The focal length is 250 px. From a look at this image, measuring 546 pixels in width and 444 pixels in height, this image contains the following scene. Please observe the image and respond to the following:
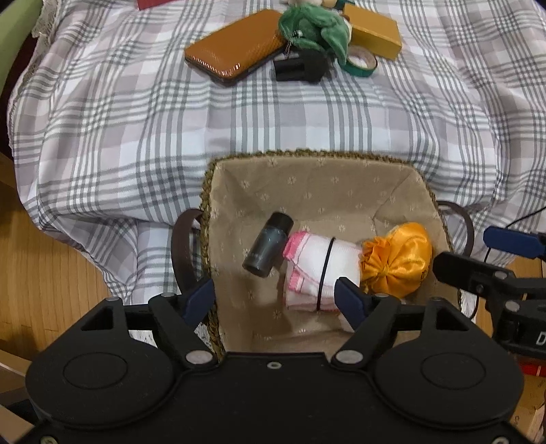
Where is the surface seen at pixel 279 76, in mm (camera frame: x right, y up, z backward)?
(4, 151, -233)

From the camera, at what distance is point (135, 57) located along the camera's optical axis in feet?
0.755

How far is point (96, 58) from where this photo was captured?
216mm

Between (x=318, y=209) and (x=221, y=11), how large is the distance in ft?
1.034

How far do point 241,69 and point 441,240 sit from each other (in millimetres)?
268

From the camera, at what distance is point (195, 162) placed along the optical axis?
0.215m

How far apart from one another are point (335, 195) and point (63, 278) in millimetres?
987

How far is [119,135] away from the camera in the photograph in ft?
0.696

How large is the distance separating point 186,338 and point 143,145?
0.662 ft

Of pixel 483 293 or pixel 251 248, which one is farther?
pixel 251 248

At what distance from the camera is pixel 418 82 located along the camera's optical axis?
0.261 m

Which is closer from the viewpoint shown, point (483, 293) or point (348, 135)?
point (483, 293)

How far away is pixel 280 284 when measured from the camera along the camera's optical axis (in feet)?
0.845

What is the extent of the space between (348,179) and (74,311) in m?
0.988

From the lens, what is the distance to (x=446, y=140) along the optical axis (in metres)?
0.249

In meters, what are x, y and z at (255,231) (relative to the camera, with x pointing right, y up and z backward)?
(-0.023, -0.009, -0.277)

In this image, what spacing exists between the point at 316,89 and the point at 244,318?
9.22 inches

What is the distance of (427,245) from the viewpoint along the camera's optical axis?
210 mm

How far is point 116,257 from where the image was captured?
28.3cm

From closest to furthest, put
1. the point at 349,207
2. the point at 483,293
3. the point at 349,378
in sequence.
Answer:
the point at 349,378 → the point at 483,293 → the point at 349,207

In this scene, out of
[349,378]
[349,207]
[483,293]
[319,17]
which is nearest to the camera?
[349,378]

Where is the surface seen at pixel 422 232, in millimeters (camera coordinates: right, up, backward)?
(140, -9, -214)

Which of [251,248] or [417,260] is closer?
[417,260]
